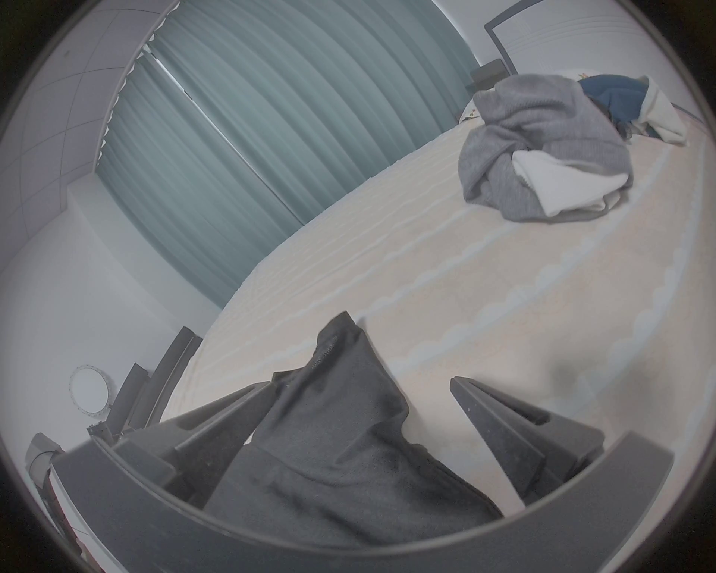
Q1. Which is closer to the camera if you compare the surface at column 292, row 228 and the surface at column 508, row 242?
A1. surface at column 508, row 242

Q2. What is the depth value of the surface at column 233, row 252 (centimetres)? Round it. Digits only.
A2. 159

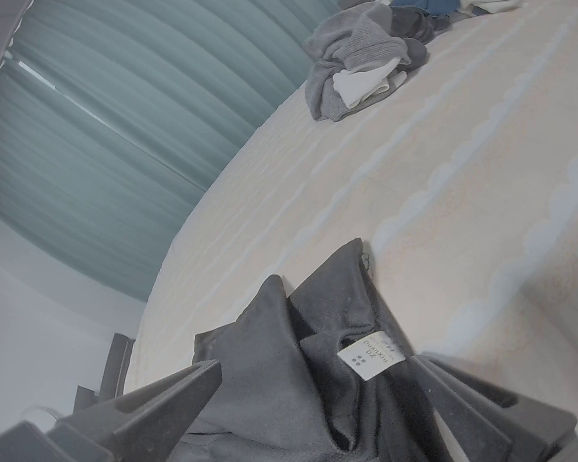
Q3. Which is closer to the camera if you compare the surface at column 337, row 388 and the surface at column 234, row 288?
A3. surface at column 337, row 388

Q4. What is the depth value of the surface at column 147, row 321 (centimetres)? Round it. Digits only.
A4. 75

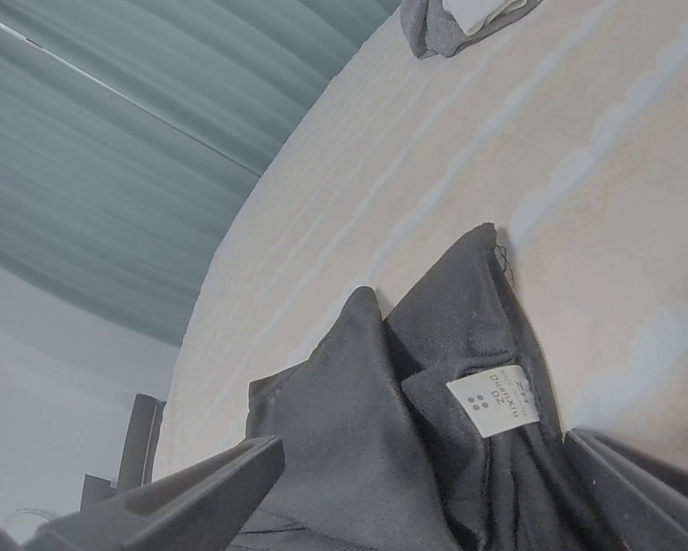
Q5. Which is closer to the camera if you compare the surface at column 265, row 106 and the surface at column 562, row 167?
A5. surface at column 562, row 167

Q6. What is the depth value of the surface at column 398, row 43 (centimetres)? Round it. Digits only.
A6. 51

